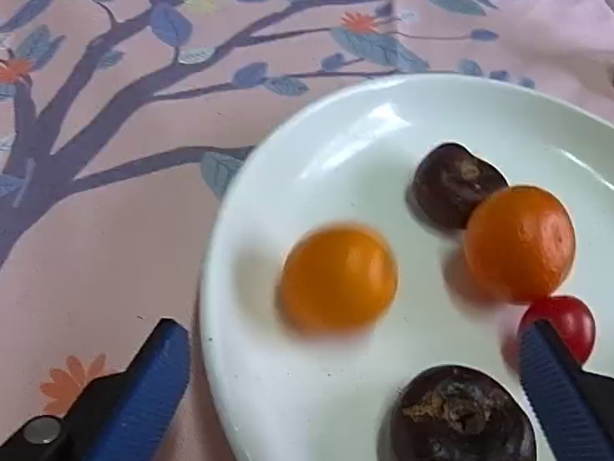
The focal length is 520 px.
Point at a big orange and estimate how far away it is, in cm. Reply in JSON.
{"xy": [520, 234], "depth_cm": 17.1}
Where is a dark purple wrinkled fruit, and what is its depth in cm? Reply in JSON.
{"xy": [460, 434], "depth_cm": 13.2}
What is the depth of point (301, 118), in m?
0.200
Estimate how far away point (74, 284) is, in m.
0.168
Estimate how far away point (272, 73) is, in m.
0.276
